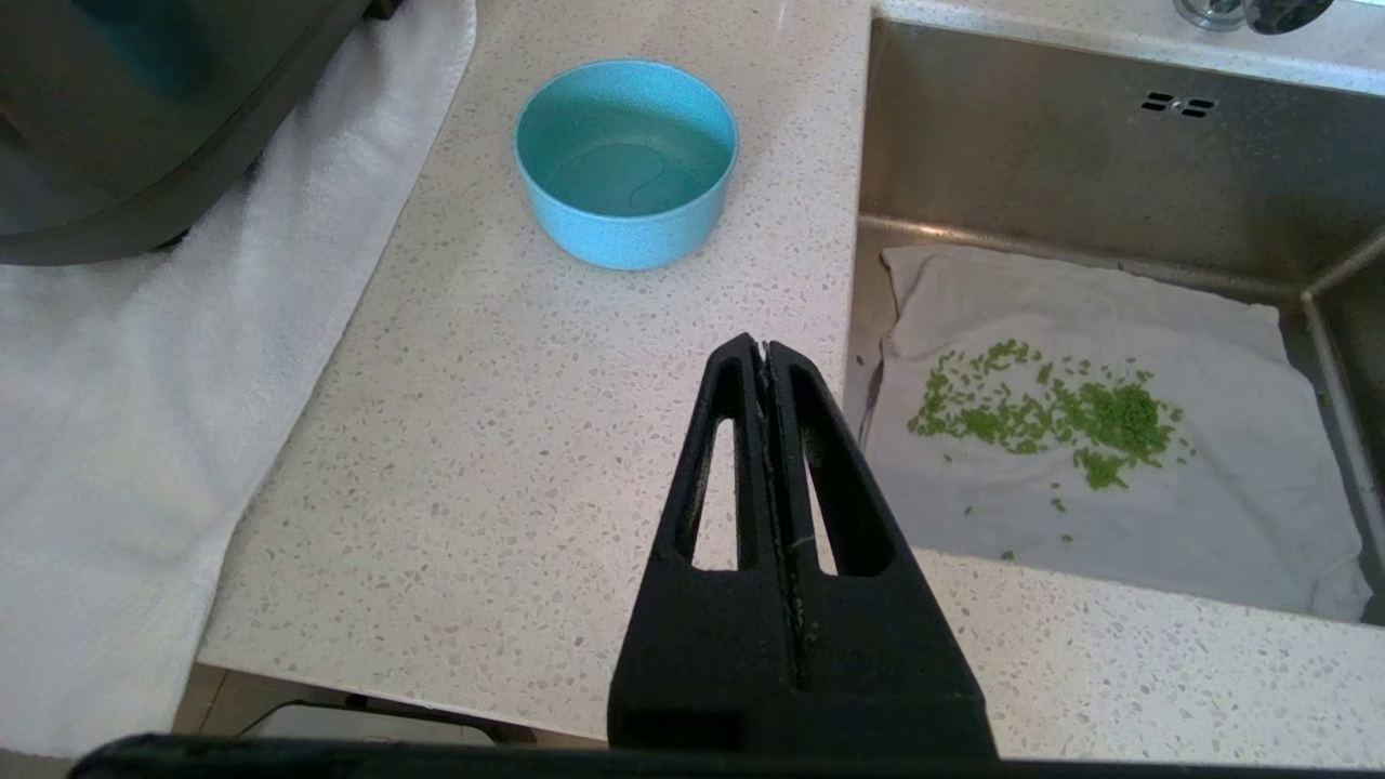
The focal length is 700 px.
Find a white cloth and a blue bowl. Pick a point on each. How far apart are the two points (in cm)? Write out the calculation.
White cloth: at (1228, 528), depth ≈ 55.0 cm
Blue bowl: at (628, 142), depth ≈ 39.7 cm
Gap across the image ≈ 52.8 cm
Depth gap = 55.0 - 39.7 = 15.3 cm
Distance = √(gap across the image² + depth gap²) = √(52.8² + 15.3²) = 55.0 cm
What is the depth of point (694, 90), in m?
0.367
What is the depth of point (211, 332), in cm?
33.5
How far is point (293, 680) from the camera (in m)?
0.277
